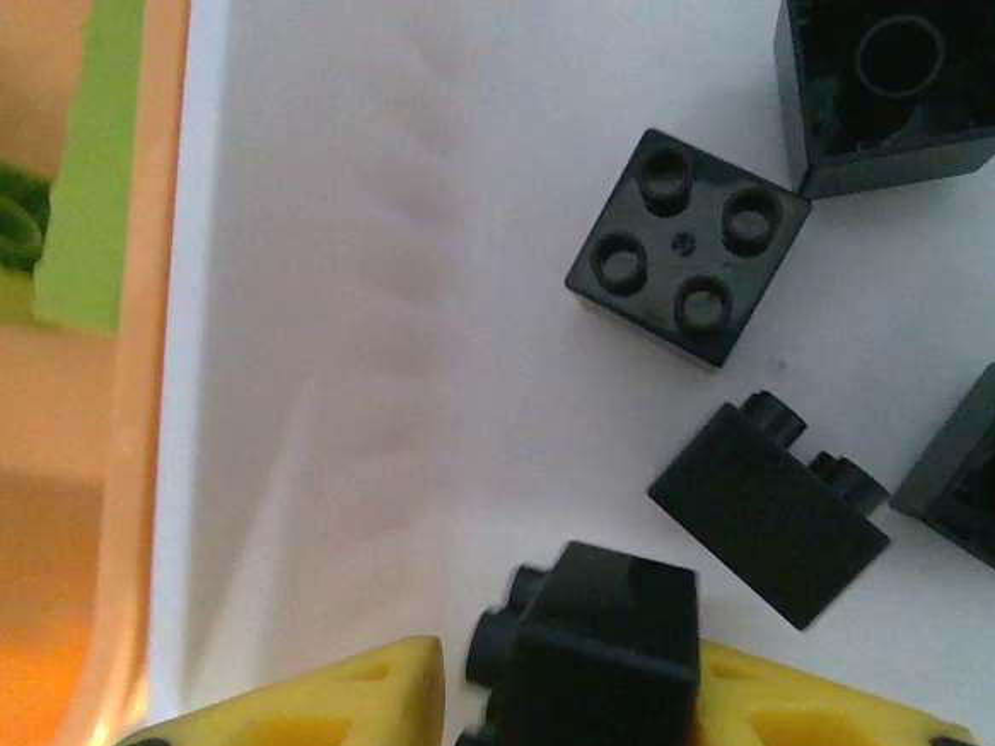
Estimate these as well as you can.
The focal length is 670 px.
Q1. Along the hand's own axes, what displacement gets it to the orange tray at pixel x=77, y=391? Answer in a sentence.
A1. My fingers reach the orange tray at pixel x=77, y=391 once I move 11.5 centimetres left, 0.7 centimetres up and 8.1 centimetres forward.

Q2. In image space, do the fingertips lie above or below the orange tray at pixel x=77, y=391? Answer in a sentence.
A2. In the frame, the fingertips are below the orange tray at pixel x=77, y=391.

